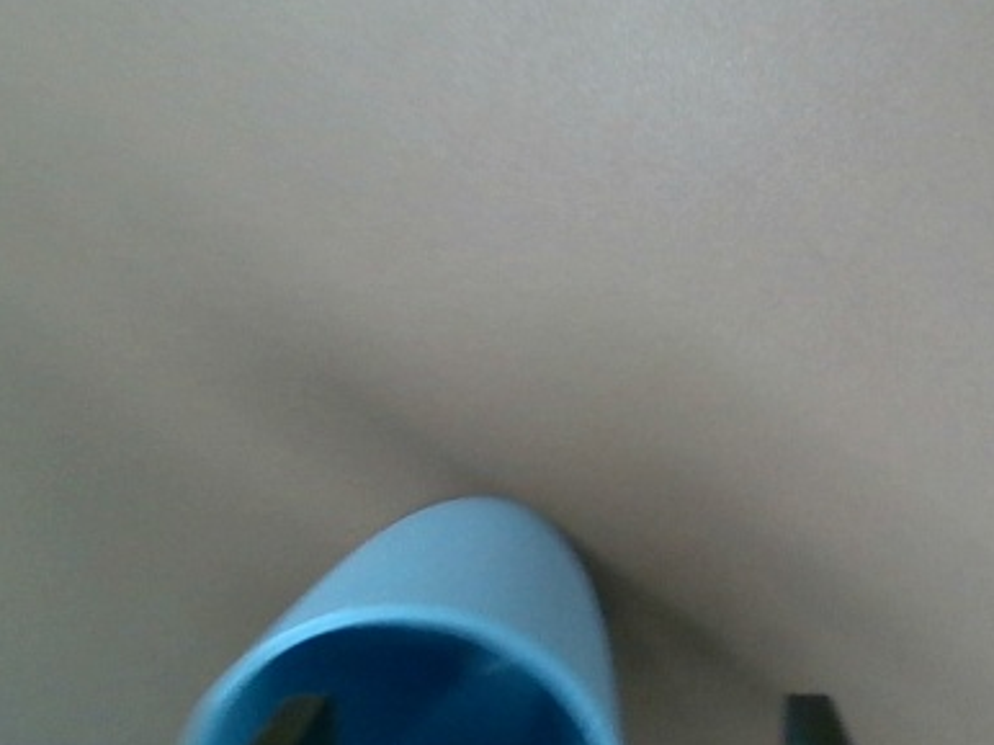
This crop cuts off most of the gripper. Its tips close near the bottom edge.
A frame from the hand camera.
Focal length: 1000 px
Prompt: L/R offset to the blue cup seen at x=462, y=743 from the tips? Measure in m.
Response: left 0.025 m

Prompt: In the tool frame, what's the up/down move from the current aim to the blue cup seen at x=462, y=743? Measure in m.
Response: down 0.030 m

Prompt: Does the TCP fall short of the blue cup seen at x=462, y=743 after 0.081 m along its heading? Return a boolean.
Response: false

